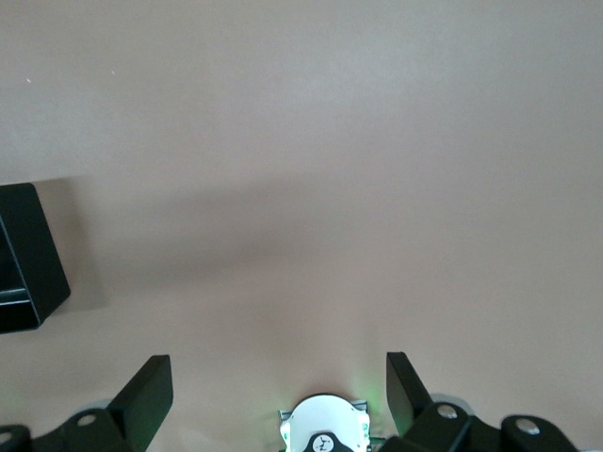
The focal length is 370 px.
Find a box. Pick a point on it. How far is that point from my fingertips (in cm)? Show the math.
Where the fingertips would meet: at (279, 360), depth ≈ 16.4 cm
Box: at (24, 254), depth ≈ 57.2 cm
Forward = object depth − fingertip depth = 57.2 − 16.4 = 40.8 cm
Right of the fingertips ≈ -43.3 cm
Down from the fingertips ≈ -1.6 cm
Total distance = √(forward² + right² + down²) = √(40.8² + (-43.3)² + (-1.6)²) = 59.5 cm
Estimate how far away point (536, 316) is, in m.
0.694
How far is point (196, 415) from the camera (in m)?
0.762
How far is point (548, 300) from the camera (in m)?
0.684
